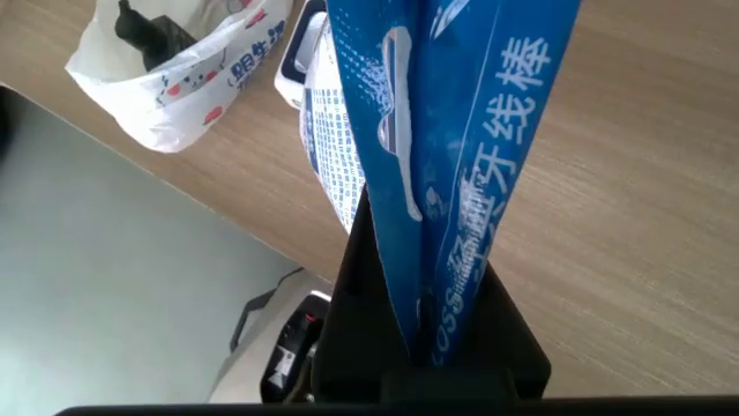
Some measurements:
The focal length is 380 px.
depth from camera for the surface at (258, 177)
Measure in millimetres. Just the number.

451

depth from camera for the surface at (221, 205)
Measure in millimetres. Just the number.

454

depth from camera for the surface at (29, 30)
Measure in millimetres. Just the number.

597

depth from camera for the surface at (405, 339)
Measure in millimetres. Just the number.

77

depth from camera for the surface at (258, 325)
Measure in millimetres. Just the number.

1194

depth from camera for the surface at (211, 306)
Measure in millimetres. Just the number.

1316

